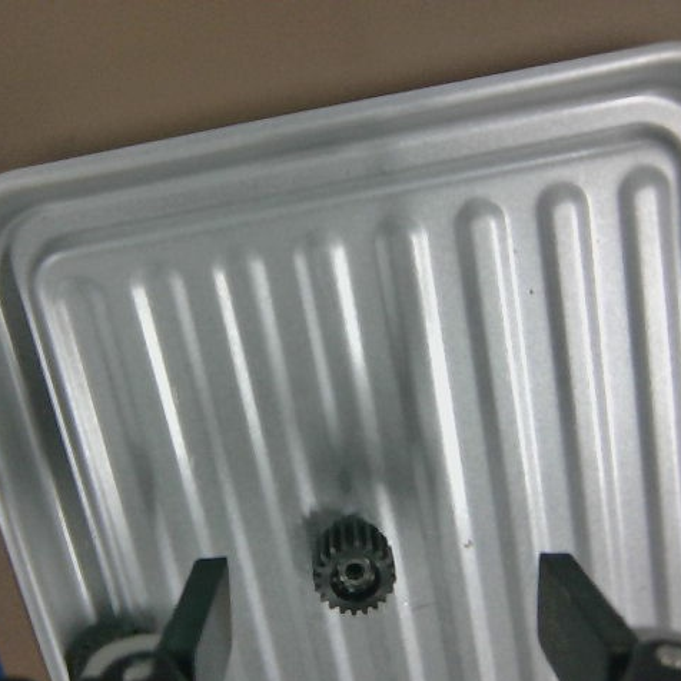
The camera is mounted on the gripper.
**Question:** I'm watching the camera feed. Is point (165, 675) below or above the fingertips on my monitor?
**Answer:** Point (165, 675) appears below the fingertips in the frame.

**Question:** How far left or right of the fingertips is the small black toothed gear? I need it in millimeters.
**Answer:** Seen from the wrist camera, the small black toothed gear is offset from the fingertips by 7mm left.

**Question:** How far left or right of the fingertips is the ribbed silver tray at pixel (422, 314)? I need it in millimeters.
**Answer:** Seen from the wrist camera, the ribbed silver tray is offset from the fingertips by 11mm right.

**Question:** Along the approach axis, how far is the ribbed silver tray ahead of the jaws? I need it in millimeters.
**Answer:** Measured along the approach axis, the fingertips are short of the ribbed silver tray by 15mm.

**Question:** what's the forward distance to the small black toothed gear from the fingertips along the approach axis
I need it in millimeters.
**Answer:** The forward distance from the fingertips along the gripper's axis to the small black toothed gear is 10mm.

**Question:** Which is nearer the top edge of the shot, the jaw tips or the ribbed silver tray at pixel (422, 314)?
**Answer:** The ribbed silver tray at pixel (422, 314) is nearer the top of the shot than the jaw tips.

